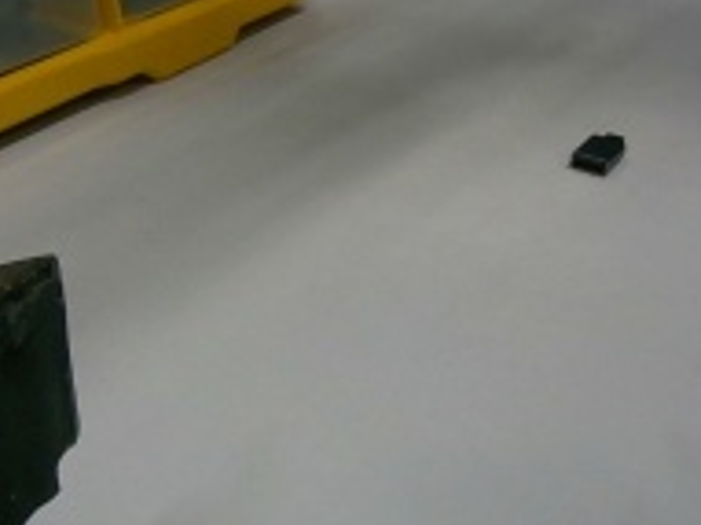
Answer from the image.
distance from camera to pixel column 211, row 357?
[a] 13.4 centimeters
[b] 21.9 centimeters
[c] 8.2 centimeters
b
Camera-to-pixel column 299, row 306 range?
[a] 40.3 centimeters
[b] 23.6 centimeters
b
Estimate the distance that separates pixel column 266, row 306 and pixel column 299, row 306. Report lengths in centimeters.
1.0 centimeters
I'm checking: pixel column 266, row 306 further than 50 centimeters from the camera?
[a] No
[b] Yes
a
